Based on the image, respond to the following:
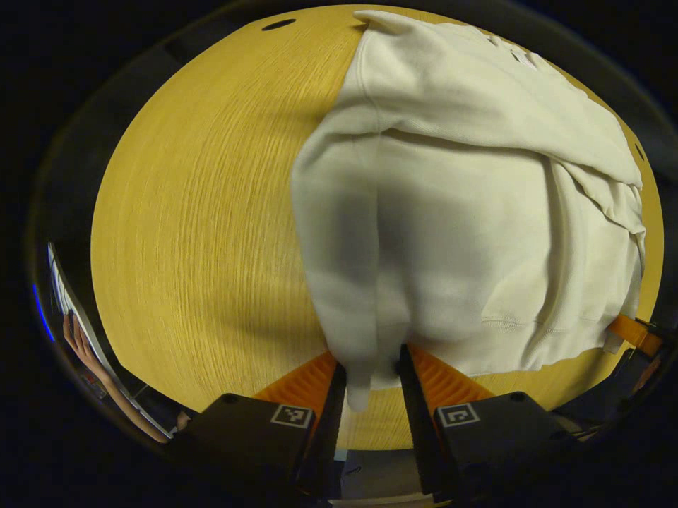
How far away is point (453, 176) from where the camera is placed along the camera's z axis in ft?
0.331

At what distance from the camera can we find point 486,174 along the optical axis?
0.325 ft

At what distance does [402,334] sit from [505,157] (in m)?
0.138

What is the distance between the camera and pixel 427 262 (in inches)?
4.37

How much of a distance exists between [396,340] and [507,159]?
0.473 ft

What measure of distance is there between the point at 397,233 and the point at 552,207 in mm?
114

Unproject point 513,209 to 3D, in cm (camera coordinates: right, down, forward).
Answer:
(10.1, -3.2, 10.1)

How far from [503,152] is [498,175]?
19mm

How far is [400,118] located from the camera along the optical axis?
0.091m

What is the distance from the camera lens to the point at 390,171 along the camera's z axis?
0.348ft

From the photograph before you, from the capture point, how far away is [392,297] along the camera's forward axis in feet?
0.387

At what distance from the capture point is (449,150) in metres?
0.100

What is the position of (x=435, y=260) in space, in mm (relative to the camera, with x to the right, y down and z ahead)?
(50, 4, 110)

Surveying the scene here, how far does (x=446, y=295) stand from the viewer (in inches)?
4.35

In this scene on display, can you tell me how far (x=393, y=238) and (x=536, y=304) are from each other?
0.116m

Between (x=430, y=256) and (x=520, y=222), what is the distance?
0.066m

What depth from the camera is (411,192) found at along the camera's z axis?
106 mm

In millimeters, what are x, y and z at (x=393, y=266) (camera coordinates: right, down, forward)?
(29, 7, 116)
